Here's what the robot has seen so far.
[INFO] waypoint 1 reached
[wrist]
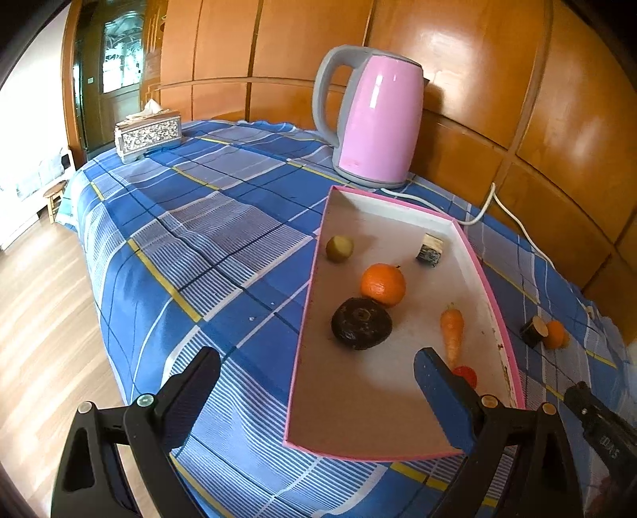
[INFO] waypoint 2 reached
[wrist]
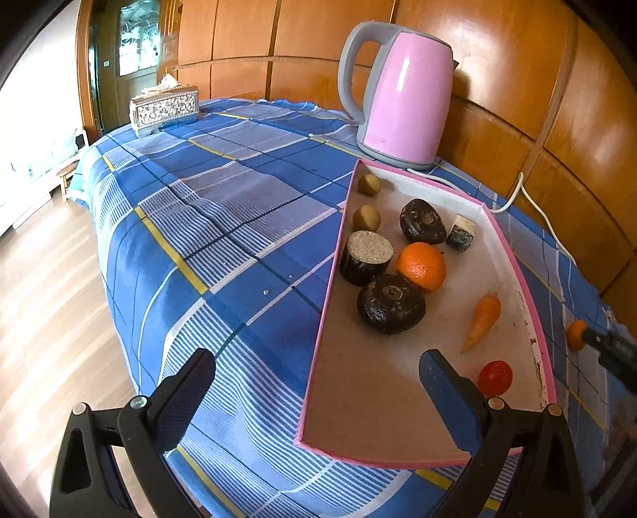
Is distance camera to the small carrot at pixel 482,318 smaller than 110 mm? Nope
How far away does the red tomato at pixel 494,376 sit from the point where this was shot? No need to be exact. I'd say 120 mm.
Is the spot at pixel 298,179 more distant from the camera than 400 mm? Nope
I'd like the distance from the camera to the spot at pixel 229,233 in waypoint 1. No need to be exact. 256 mm, roughly.
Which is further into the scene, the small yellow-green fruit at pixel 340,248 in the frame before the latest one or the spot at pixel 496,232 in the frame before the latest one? The spot at pixel 496,232 in the frame before the latest one lies farther out.
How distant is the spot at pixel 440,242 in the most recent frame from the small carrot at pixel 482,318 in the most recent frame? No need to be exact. approx 85 mm
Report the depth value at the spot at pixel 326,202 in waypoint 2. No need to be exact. It's about 250 mm away.
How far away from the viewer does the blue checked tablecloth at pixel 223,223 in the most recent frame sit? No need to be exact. It's about 203 mm away.
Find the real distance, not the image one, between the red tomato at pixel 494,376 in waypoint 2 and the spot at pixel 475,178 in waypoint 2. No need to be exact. Around 473 mm, point to point.
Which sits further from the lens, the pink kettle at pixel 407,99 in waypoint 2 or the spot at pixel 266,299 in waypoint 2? My answer is the pink kettle at pixel 407,99 in waypoint 2.
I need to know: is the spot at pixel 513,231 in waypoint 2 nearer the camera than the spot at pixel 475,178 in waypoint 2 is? Yep
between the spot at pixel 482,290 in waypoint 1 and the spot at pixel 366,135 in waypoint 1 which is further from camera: I'd go with the spot at pixel 366,135 in waypoint 1.
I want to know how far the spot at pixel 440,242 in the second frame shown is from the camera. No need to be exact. 211 mm or so.
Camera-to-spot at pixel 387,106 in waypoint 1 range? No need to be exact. It's about 294 mm away.
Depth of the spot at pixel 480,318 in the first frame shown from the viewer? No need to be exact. It's about 212 mm away.
